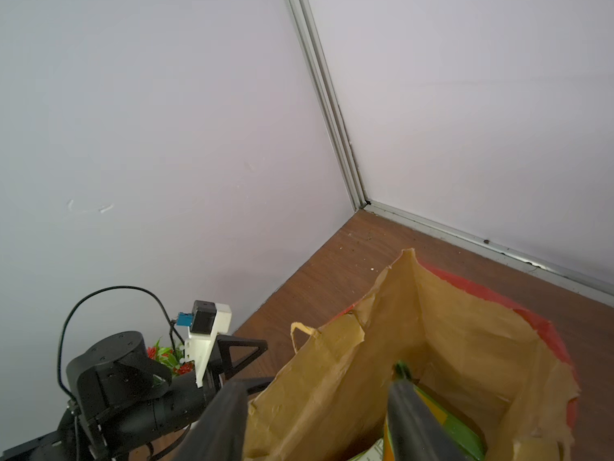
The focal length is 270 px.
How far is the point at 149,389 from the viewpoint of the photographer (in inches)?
12.57

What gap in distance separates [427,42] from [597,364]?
463mm

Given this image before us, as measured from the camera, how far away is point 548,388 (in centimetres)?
18.6

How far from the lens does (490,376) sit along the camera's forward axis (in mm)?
285

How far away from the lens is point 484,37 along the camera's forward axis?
33.5 centimetres

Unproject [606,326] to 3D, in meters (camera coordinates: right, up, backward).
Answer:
(0.421, -0.126, -0.387)

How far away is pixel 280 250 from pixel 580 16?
57.6 centimetres

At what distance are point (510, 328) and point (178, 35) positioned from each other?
0.545 m

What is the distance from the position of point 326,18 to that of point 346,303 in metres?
0.499

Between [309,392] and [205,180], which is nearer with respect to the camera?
[309,392]

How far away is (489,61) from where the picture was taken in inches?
13.63

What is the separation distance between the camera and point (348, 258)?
0.650m

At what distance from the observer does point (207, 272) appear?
0.584 meters

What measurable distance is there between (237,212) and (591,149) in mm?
545

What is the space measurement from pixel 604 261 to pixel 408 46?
405mm

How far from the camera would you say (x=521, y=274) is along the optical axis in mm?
479

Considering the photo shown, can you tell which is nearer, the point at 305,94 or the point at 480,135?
the point at 480,135

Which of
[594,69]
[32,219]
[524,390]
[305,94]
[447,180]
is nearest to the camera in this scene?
[524,390]

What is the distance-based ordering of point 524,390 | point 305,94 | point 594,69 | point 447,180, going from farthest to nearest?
1. point 305,94
2. point 447,180
3. point 594,69
4. point 524,390

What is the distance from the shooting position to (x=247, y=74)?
495mm

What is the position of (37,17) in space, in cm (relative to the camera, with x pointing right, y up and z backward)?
(-33.5, 24.5, -33.5)

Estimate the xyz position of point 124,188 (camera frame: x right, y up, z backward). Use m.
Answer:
(-0.302, 0.064, -0.448)

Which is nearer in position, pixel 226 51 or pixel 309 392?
pixel 309 392
